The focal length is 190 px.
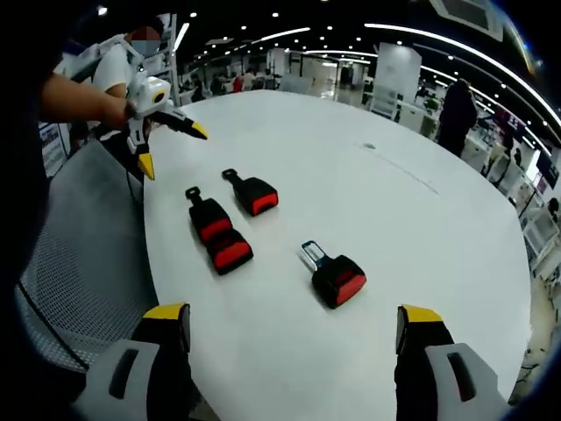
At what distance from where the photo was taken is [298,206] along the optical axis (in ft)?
1.041

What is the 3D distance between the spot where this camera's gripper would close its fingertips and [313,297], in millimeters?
92

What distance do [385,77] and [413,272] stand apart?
4.267 meters

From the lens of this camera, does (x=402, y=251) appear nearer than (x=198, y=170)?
Yes

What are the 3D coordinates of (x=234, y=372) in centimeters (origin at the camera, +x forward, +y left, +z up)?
(13.8, 5.5, -16.4)

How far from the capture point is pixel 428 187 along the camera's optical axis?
1.301 feet

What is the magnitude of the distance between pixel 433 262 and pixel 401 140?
0.629 metres

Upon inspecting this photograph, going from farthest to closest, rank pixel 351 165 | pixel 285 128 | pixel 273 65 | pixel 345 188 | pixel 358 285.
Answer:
pixel 273 65, pixel 285 128, pixel 351 165, pixel 345 188, pixel 358 285

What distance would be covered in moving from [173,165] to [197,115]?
64.1cm

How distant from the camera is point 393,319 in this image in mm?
180

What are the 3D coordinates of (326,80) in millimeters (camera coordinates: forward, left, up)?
(3548, -967, 3291)

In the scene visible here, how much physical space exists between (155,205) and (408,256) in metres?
0.476

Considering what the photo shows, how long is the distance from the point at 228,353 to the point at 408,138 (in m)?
0.991

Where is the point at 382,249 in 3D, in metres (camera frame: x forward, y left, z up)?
(0.256, -0.148, -0.051)

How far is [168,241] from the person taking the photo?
0.254 meters

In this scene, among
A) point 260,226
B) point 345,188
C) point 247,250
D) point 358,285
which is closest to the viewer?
point 358,285

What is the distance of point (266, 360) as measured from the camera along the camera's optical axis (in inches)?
5.96

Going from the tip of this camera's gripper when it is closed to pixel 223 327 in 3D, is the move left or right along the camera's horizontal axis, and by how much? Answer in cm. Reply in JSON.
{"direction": "left", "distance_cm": 7.6}

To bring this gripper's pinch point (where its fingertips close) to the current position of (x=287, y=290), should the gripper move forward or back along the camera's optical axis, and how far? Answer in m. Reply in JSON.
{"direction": "forward", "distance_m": 0.087}

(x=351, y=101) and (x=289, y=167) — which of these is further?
(x=351, y=101)

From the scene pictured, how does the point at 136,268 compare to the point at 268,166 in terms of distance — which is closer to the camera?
the point at 136,268

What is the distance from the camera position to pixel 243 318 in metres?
0.184

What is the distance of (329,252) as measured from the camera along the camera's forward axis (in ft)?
0.831

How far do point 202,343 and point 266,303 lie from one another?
0.091 m

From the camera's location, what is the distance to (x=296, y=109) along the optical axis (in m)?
0.838

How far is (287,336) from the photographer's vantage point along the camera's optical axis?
0.172 metres

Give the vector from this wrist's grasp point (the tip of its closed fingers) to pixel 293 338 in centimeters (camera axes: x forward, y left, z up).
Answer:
(4.5, -0.3, -7.1)
